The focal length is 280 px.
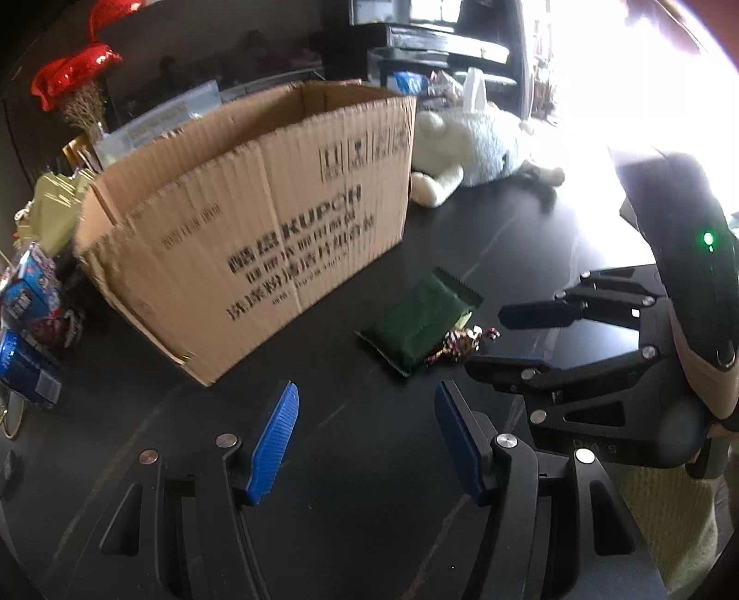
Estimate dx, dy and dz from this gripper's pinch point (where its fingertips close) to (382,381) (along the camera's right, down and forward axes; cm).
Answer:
(1.2, 1.4, 7.1)

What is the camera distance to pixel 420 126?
0.310 metres

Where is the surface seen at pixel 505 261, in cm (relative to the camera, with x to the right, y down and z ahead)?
(14.6, -5.4, 26.9)

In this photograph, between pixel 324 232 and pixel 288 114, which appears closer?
pixel 324 232

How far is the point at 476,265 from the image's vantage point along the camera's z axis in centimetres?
26.6

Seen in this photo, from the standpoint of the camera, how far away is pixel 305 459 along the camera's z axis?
0.169m

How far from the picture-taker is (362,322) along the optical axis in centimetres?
23.0

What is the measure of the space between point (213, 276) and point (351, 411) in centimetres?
12.5

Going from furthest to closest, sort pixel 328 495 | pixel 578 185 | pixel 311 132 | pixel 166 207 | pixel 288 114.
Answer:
pixel 578 185 > pixel 288 114 > pixel 328 495 > pixel 311 132 > pixel 166 207

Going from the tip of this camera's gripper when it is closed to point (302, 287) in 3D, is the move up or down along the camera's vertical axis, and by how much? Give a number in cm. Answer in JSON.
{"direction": "up", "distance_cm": 5.5}

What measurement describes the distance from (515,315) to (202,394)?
241mm

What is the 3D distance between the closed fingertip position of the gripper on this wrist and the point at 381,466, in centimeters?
7.4

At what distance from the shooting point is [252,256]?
0.155 metres

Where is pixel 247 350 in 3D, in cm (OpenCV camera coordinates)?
(-9.3, 2.9, 20.8)

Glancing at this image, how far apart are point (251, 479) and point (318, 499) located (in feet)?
0.384

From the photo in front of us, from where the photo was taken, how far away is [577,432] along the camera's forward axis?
7.5cm

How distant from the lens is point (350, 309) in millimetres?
238

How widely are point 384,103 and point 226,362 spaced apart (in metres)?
0.214

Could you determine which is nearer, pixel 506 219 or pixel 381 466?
pixel 381 466

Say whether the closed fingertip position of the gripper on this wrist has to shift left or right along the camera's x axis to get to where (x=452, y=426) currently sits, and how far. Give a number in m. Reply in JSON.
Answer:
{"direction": "right", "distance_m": 0.031}

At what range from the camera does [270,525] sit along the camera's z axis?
0.141 m

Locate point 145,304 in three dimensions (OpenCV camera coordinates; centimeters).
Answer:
(-11.4, -0.5, 11.5)

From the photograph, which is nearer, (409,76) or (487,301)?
(487,301)

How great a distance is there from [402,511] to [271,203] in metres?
0.201

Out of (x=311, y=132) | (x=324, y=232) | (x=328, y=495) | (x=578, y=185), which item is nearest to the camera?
(x=311, y=132)

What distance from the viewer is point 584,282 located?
0.145 meters

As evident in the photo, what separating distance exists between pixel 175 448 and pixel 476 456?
21.5cm
